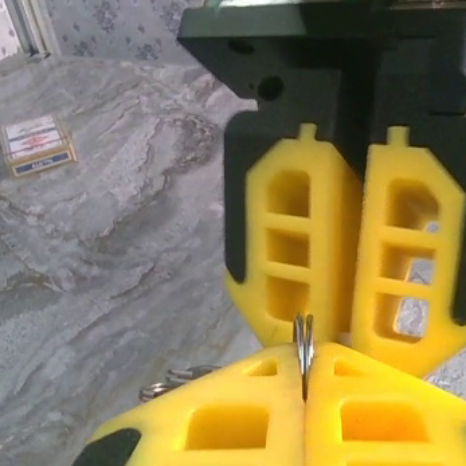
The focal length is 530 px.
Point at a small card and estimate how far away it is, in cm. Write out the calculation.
Location: (38, 145)
Endpoints: (6, 154), (67, 135)
Apparent size = sqrt((67 - 6)^2 + (154 - 135)^2) = 64 px
Actual size: about 5.8 cm
Distance = focal length * actual size / apparent size = 530 * 5.8 / 64 = 48.0 cm
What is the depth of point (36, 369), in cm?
31.9
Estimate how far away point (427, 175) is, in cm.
10.2
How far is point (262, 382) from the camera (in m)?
0.075
